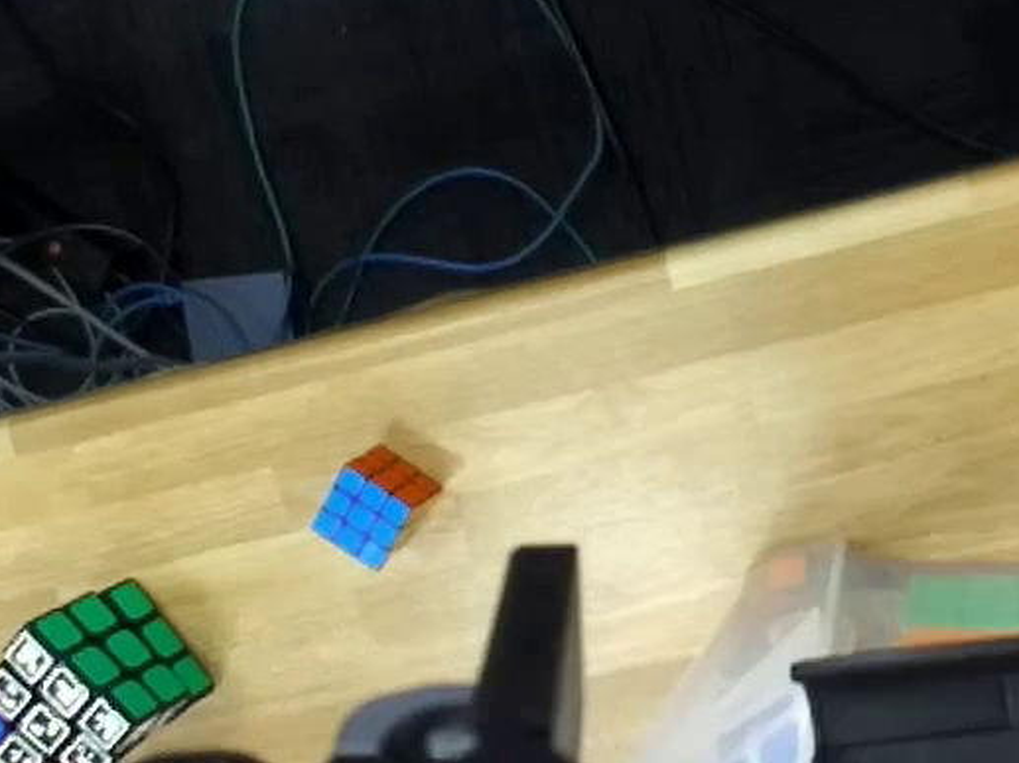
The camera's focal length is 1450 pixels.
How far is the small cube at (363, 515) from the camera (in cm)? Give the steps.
Actual size ~ 3.9 cm
Edge pixels: (339, 548), (405, 460)
Size in the image = sqrt((405 - 339)**2 + (548 - 460)**2) = 110 px
Distance from the camera = focal length * actual size / size in the image = 1450 * 3.9 / 110 = 51.4 cm
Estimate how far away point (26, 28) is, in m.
1.289
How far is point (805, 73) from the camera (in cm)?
125.5
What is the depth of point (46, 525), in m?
0.566
